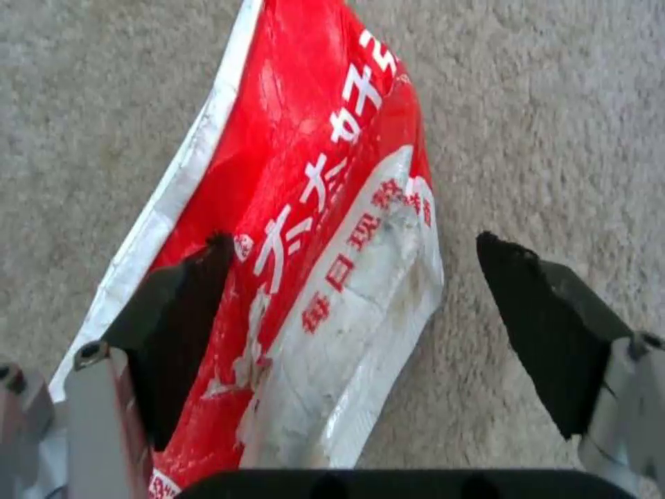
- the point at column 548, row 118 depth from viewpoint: 13.7 centimetres
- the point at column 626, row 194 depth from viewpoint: 13.9 centimetres
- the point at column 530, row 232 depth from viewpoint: 13.3 centimetres
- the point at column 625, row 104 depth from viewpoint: 14.0 centimetres
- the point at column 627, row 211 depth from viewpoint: 13.9 centimetres
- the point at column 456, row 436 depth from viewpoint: 12.3 centimetres
